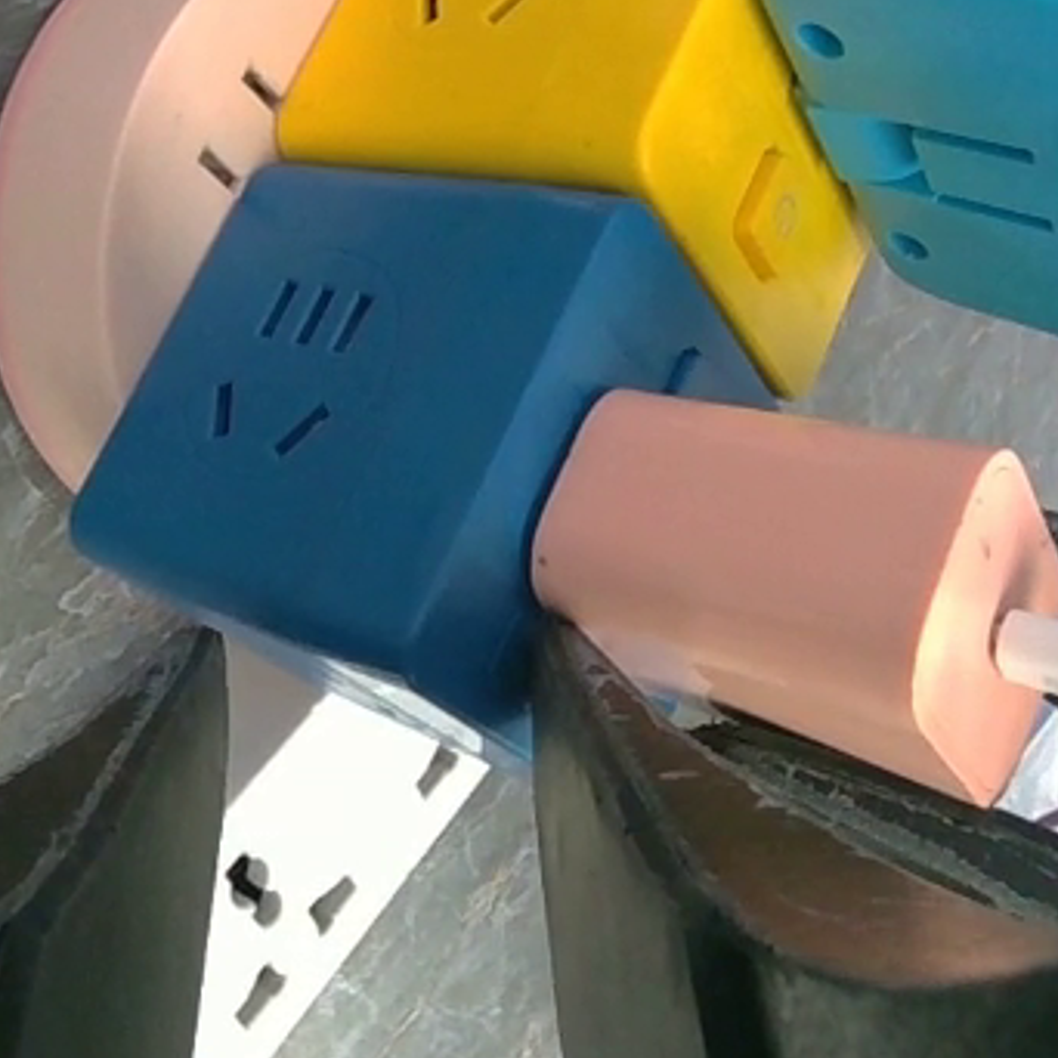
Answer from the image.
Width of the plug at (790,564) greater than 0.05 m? No
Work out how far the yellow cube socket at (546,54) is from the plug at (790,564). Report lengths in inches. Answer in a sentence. The direct distance between the yellow cube socket at (546,54) and the plug at (790,564) works out to 2.8 in.
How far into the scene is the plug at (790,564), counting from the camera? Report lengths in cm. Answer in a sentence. Seen from the camera, the plug at (790,564) lies at a depth of 12.6 cm.
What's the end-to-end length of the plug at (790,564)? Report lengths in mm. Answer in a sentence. The overall length of the plug at (790,564) works out to 45 mm.
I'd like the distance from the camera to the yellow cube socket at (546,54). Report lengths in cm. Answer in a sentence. The estimated depth of the yellow cube socket at (546,54) from the camera is 16.1 cm.
